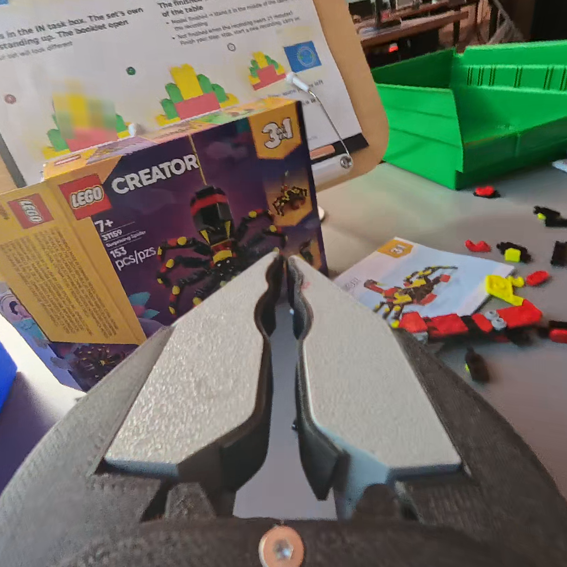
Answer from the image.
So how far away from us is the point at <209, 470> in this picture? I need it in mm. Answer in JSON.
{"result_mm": 66}
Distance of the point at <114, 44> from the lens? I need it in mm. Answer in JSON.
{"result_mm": 291}
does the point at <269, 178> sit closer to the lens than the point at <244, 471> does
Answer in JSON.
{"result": false}
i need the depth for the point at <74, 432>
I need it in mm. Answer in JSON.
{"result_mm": 69}
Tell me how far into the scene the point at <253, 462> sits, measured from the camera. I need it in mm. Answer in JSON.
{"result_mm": 75}
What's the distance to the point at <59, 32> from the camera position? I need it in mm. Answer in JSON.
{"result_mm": 279}
